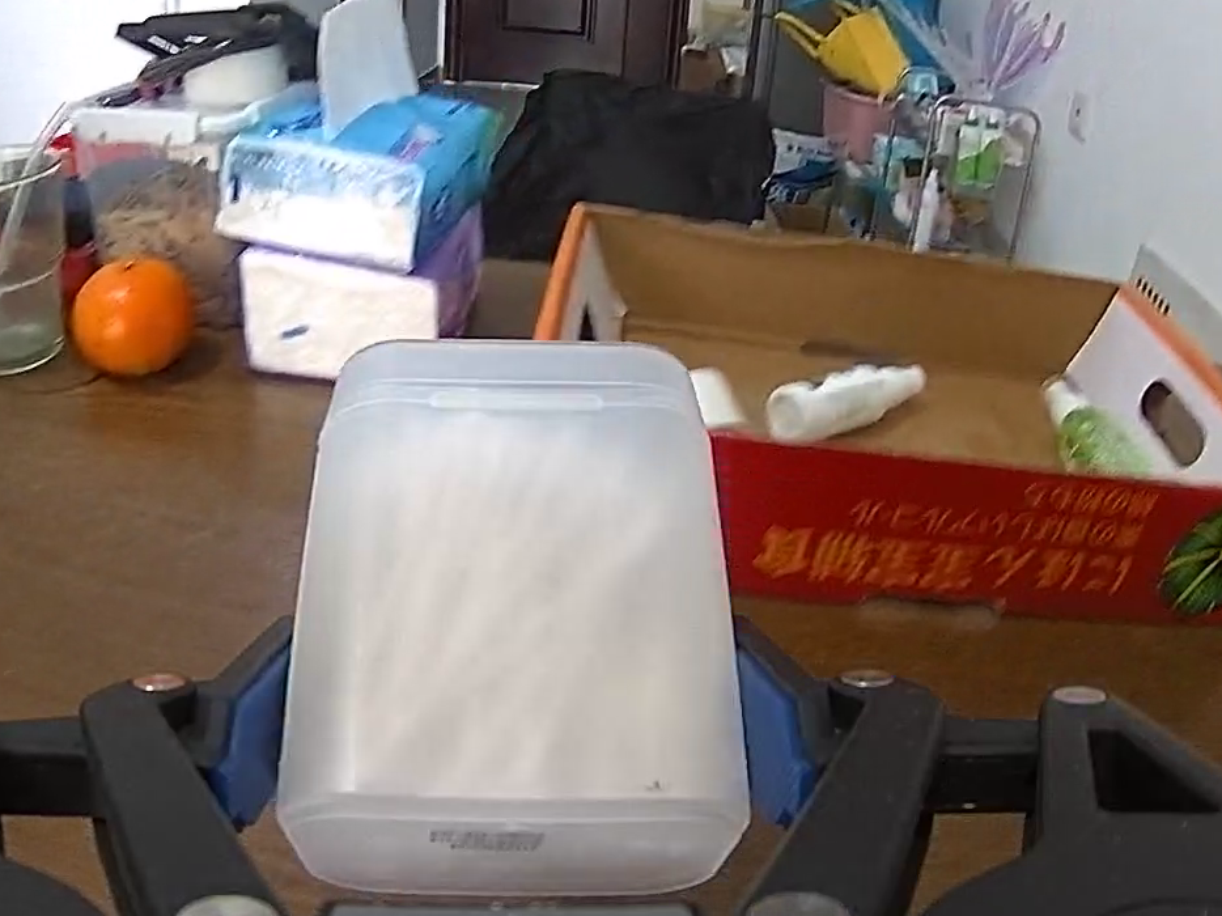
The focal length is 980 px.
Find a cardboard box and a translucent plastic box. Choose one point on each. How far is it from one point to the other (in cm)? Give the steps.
Cardboard box: pixel (954, 501), depth ≈ 32.3 cm
Translucent plastic box: pixel (510, 660), depth ≈ 11.8 cm
Difference across the image ≈ 15.6 cm
Depth difference = 32.3 - 11.8 = 20.5 cm
Distance = √(difference across the image² + depth difference²) = √(15.6² + 20.5²) = 25.8 cm
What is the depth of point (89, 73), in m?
2.692
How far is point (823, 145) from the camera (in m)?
2.758
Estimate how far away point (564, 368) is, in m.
0.150
